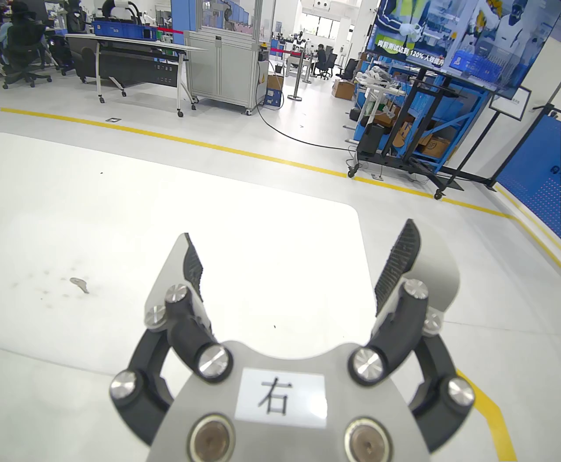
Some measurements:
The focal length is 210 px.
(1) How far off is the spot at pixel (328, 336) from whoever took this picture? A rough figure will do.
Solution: Its depth is about 28cm.
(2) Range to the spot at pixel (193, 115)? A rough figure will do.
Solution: Roughly 257cm from the viewpoint.
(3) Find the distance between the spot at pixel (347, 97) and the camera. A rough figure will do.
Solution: It's 524cm away.
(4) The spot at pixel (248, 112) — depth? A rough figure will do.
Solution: Close to 290cm.
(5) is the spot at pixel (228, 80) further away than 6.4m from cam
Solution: Nope.
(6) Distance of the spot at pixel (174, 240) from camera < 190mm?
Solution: Nope.
